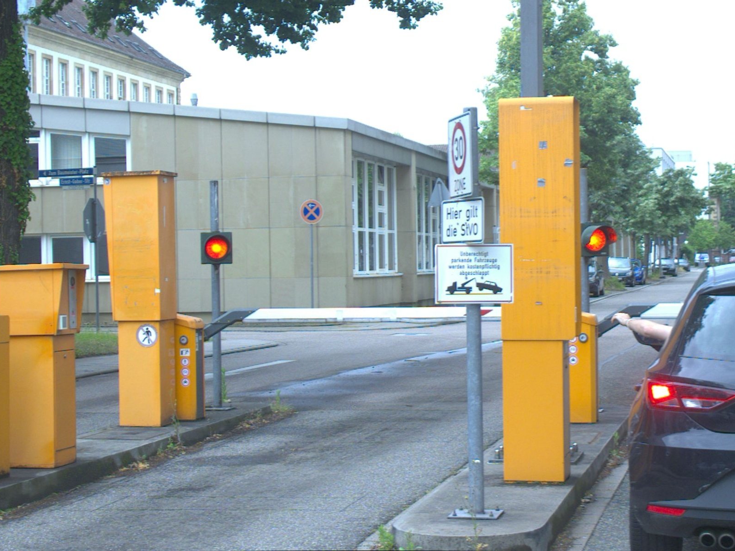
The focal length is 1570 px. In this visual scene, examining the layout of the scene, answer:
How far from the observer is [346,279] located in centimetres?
3899

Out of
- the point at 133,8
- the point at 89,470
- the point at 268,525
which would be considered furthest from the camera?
the point at 133,8

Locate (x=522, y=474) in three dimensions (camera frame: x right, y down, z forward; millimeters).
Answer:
(899, 1148, 9135)

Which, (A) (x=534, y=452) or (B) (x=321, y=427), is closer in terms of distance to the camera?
(A) (x=534, y=452)

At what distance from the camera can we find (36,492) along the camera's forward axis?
963cm

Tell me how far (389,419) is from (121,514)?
16.9ft

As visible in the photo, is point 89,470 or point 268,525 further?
point 89,470

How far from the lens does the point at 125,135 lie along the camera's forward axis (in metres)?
40.5

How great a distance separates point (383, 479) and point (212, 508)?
141cm

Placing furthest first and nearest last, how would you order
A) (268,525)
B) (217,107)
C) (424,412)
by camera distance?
(217,107) → (424,412) → (268,525)

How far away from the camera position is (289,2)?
25638 mm

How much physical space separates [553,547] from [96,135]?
1355 inches

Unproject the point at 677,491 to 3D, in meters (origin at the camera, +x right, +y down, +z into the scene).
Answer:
(1.33, 0.92, 6.76)

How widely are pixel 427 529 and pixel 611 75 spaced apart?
148ft

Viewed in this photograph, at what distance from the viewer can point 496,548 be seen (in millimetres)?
7371

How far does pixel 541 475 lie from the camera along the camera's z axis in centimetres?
913

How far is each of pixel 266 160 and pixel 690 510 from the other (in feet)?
109

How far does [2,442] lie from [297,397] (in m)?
7.22

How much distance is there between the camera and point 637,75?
170 feet

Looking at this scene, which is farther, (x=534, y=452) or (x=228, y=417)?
(x=228, y=417)

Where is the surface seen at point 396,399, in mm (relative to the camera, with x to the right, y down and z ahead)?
(300, 1284, 16376)

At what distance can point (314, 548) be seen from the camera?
317 inches

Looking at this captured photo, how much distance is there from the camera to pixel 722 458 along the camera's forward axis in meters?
6.50
